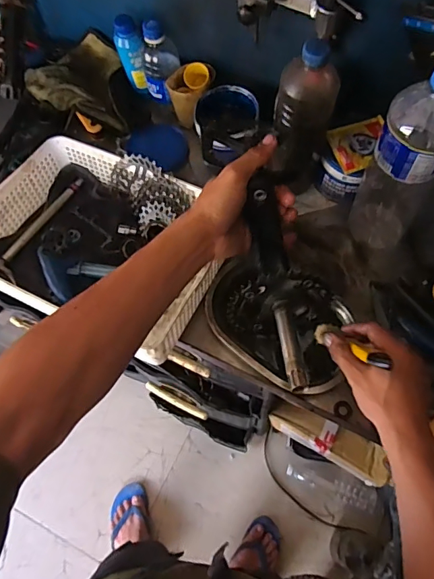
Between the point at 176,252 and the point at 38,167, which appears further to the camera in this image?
the point at 38,167

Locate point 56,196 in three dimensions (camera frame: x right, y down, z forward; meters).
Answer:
(-0.256, -0.150, 0.736)

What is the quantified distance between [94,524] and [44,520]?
0.142m

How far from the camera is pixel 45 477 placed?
1.372 m

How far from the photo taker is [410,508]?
42.7 cm

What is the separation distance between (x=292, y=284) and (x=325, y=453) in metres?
0.568

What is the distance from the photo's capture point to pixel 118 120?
772 millimetres

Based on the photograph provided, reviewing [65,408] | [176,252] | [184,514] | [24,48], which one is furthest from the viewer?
[184,514]

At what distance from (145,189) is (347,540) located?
93.9cm

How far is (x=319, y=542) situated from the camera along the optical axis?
1.267m

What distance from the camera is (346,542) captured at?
42.62 inches

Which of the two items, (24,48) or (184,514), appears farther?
(184,514)

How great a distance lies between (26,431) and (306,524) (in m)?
1.171

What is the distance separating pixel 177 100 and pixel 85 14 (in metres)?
0.230

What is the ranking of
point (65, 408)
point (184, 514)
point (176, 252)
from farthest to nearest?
point (184, 514), point (176, 252), point (65, 408)

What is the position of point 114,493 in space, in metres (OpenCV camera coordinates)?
(-0.292, 0.583, 1.355)

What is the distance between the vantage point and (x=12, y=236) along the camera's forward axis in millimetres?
701

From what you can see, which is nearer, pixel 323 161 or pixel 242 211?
pixel 242 211

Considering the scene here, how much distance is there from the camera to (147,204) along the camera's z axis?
0.686 metres

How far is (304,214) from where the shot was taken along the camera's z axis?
2.380 feet

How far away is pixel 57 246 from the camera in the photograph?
2.252ft

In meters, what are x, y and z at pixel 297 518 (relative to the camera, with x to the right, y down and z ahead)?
(0.229, 0.644, 1.304)

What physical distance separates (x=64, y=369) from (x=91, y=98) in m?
0.557
